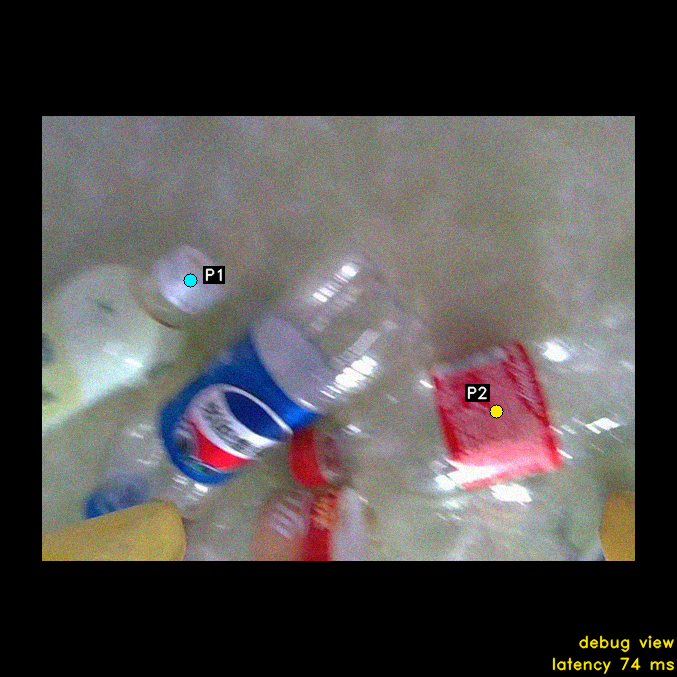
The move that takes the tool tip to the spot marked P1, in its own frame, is nine centimetres left, two centimetres up and thirteen centimetres forward.
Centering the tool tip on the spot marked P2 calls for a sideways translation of five centimetres right.
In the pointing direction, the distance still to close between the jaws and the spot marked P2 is nine centimetres.
